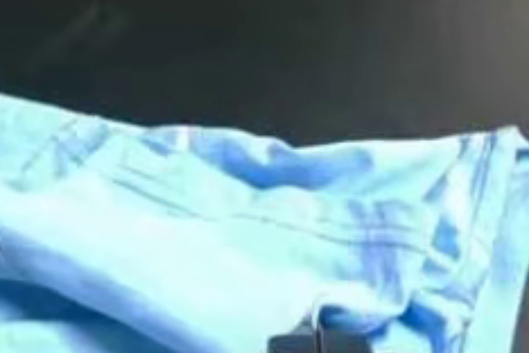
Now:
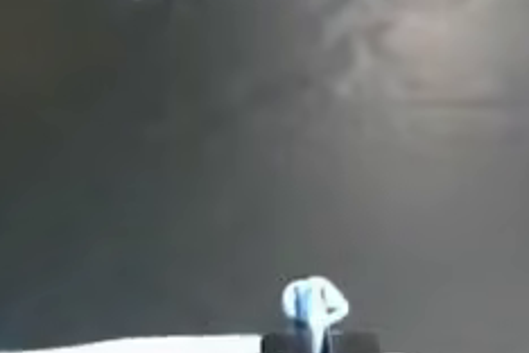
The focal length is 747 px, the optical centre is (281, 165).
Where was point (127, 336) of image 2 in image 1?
[339, 141]
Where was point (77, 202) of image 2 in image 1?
[300, 39]
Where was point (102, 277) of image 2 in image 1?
[320, 97]
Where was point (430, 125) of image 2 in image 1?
out of view
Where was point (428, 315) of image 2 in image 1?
out of view
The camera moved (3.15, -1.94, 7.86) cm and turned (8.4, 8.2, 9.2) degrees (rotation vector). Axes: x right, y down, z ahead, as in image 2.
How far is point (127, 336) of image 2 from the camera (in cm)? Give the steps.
Match in image 1: (339, 141)
Lens distortion: small
With the camera's turn undone = (339, 141) rotated by (-8.4, -8.2, -9.2) degrees = (236, 250)
Parallax in x = 236 - 127 = 109 px
Pixels from centre = 236 - 281 = -45 px
Depth = (focal length * move right - pixels from centre * move ahead) / parallax = (747 * 3.15 - (-45) * 7.86) / 109 = (2353.05 - (-353.7)) / 109 = 2706.75 / 109 = 24.8 cm
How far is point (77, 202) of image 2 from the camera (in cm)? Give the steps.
Match in image 1: (300, 39)
Lens distortion: small
With the camera's turn undone = (300, 39) rotated by (-8.4, -8.2, -9.2) degrees = (182, 156)
Parallax in x = 182 - 77 = 105 px
Pixels from centre = 182 - 281 = -99 px
Depth = (focal length * move right - pixels from centre * move ahead) / parallax = (747 * 3.15 - (-99) * 7.86) / 105 = (2353.05 - (-778.14)) / 105 = 3131.19 / 105 = 29.8 cm
